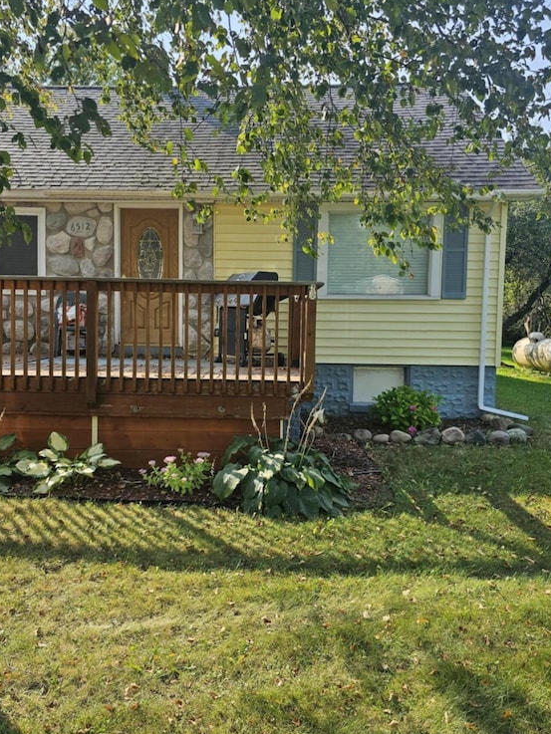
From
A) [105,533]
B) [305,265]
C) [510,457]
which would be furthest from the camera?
[305,265]

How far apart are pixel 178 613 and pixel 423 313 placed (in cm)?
555

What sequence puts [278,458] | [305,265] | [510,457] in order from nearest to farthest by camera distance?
[278,458], [510,457], [305,265]

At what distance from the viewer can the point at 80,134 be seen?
2.50 meters

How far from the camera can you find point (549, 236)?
17.1 meters

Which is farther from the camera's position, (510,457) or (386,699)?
(510,457)

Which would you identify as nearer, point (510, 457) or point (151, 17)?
point (151, 17)

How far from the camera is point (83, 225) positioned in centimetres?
729

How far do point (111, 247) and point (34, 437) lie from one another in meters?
3.22

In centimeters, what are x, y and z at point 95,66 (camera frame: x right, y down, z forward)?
(-139, -233, 438)

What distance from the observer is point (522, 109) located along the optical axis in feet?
10.4

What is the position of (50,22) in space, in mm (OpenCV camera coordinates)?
(-941, -1440, 2359)

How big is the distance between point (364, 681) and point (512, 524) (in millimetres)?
2253

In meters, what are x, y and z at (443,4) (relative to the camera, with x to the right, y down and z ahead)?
(0.89, -1.91, 3.03)

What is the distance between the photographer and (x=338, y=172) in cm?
456

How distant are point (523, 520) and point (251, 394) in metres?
2.27

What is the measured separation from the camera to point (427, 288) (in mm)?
7474

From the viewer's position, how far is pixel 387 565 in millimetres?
3431

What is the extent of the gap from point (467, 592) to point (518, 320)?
17260mm

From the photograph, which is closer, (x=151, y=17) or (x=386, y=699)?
(x=386, y=699)

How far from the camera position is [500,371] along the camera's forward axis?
13655mm

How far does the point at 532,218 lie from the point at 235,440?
15410mm

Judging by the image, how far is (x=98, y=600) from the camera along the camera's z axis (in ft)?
9.53
